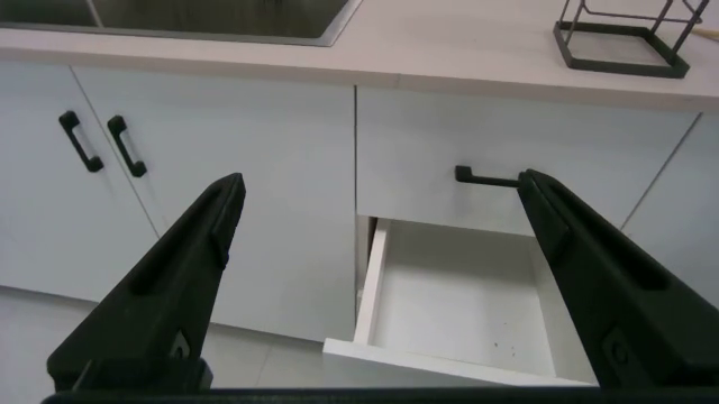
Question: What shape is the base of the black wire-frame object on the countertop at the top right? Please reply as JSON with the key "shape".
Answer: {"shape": "rectangular"}

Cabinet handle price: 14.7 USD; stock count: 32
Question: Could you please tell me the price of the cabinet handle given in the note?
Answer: 14.7 USD

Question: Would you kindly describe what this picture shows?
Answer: A gripper's two black fingers are in front of white kitchen cabinets with black handles, where a lower drawer is open and empty.

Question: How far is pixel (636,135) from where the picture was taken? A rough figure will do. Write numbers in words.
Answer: four hundred sixteen millimetres

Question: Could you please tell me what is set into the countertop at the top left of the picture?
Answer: A sink

